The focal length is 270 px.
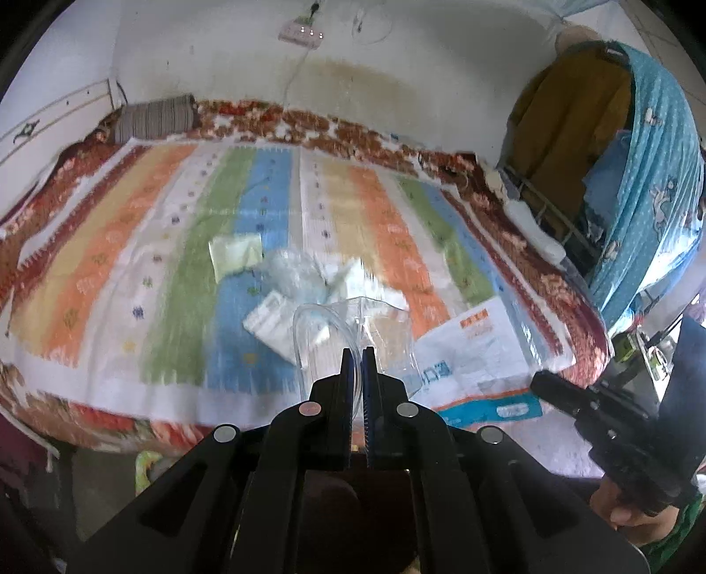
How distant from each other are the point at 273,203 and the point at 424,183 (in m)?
0.69

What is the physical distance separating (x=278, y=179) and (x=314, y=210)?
17.5 centimetres

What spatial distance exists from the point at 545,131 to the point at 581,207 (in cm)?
44.3

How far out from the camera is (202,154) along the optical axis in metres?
0.67

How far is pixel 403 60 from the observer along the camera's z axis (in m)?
0.87

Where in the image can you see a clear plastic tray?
(335,326)

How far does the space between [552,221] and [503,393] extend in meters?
1.21

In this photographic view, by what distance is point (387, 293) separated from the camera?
49.1 centimetres

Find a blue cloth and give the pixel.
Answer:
(653, 155)

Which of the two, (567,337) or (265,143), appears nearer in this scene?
(567,337)

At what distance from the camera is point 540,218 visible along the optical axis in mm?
1054

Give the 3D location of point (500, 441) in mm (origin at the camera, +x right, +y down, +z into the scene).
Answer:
(40, 42, 61)

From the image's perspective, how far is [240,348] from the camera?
344 millimetres

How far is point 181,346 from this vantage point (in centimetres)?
30.9

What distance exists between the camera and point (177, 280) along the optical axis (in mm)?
375

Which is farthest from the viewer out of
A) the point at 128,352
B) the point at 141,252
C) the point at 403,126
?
the point at 403,126

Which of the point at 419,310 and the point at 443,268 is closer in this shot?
the point at 419,310

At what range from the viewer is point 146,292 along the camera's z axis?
0.34 metres

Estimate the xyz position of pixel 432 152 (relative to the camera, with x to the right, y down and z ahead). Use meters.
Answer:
(0.369, -0.683, 1.168)
